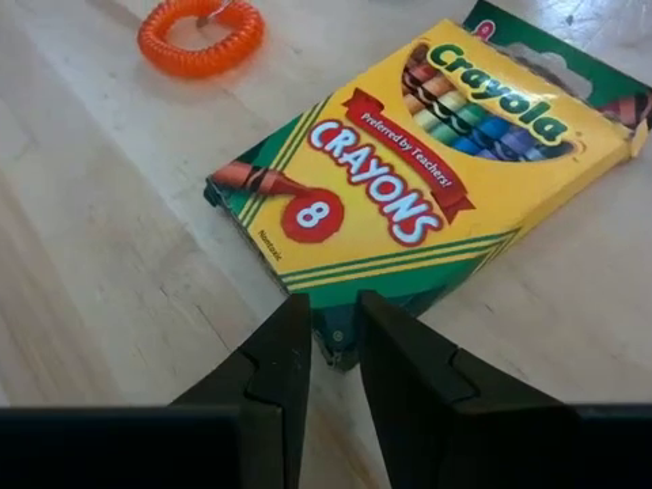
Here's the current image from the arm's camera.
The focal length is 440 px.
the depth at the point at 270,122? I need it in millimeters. 149
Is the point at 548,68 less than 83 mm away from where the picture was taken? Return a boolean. False
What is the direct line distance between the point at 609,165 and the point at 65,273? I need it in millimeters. 160
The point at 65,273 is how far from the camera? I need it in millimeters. 138
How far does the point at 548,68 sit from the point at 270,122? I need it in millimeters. 84
